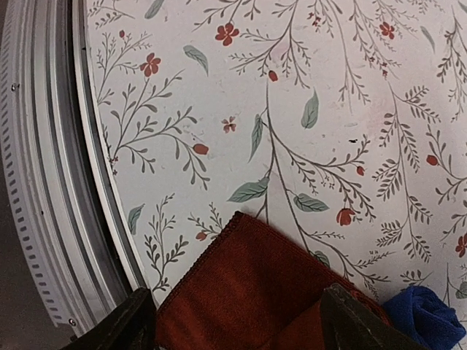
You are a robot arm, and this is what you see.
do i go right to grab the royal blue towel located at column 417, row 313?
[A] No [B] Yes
[B]
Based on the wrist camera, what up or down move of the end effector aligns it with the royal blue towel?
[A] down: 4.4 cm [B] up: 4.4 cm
[A]
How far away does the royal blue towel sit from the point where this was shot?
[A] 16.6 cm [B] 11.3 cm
[B]
